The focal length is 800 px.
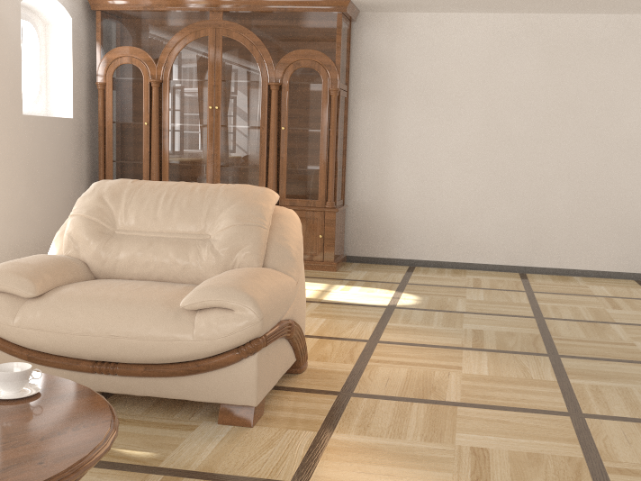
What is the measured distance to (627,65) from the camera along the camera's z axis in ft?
22.7

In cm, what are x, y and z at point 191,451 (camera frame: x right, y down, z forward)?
(-46, 76, 285)

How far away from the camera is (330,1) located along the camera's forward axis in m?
6.73

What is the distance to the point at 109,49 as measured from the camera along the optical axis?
7.20m

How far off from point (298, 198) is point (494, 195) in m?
1.79

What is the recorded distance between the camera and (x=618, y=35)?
22.7ft

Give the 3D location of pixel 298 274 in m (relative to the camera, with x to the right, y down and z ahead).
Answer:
(-0.10, 0.16, 3.71)

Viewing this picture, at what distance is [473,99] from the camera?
23.6 ft

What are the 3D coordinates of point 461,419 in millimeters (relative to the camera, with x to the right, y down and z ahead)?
(583, 740, 3283)

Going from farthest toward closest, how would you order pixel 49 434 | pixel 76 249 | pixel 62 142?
pixel 62 142 > pixel 76 249 > pixel 49 434

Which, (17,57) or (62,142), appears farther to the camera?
(62,142)

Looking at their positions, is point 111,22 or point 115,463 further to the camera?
point 111,22

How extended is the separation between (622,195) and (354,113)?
2.51m

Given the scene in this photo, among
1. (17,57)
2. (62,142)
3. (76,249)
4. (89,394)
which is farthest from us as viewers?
(62,142)

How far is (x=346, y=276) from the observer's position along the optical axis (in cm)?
676

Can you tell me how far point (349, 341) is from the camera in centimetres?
452

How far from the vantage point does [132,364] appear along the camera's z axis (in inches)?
125

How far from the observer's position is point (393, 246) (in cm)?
748

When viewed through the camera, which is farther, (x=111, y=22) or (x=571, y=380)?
(x=111, y=22)

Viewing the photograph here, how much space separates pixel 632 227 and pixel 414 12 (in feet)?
8.96

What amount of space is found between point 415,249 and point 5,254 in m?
3.54

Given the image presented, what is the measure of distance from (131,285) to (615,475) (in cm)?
205

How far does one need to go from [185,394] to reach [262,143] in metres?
4.14
